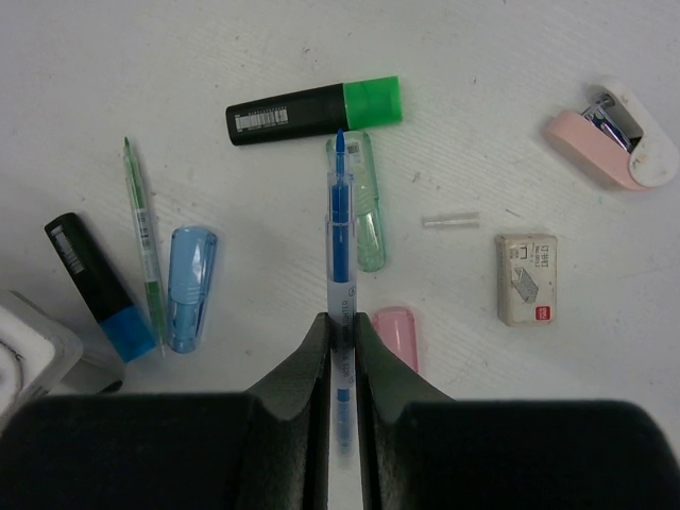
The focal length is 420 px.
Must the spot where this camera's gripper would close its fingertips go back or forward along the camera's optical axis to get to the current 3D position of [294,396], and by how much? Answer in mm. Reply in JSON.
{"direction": "back", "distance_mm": 70}

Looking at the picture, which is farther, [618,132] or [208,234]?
[208,234]

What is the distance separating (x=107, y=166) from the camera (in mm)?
272

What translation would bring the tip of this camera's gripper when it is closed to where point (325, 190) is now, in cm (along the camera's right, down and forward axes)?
(-1.3, -6.2, 11.3)

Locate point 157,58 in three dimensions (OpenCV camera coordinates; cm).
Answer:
(-11.9, -12.6, 25.8)

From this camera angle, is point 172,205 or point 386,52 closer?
point 386,52

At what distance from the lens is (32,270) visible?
0.29 meters

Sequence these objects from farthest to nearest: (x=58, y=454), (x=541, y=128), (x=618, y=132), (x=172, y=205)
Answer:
(x=172, y=205) > (x=541, y=128) > (x=618, y=132) > (x=58, y=454)

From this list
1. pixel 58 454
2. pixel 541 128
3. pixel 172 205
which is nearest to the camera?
pixel 58 454

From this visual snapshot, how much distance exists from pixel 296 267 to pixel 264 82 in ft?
0.38

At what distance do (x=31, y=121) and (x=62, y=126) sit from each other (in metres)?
0.02

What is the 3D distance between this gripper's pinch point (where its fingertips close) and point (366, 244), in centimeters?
11.1

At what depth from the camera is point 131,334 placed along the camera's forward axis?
277 mm

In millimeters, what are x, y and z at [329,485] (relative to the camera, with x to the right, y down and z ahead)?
(-13, 159, 295)

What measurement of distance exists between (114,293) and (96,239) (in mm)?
41

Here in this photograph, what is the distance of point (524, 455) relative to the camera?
1.25 inches

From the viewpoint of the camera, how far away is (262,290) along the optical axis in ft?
0.91

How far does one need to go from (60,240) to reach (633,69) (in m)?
0.37

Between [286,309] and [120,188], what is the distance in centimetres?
13.5

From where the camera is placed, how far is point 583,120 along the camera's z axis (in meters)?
0.23

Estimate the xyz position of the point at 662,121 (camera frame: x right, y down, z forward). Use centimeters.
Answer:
(18.4, -8.2, 24.2)

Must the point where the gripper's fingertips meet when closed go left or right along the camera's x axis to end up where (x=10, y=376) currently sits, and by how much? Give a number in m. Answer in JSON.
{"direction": "left", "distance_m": 0.113}

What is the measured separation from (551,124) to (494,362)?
0.15 m

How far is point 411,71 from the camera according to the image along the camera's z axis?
24.8 cm

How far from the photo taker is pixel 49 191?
0.911 feet

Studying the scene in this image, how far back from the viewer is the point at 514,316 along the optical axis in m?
0.25

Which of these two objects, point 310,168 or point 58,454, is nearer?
point 58,454
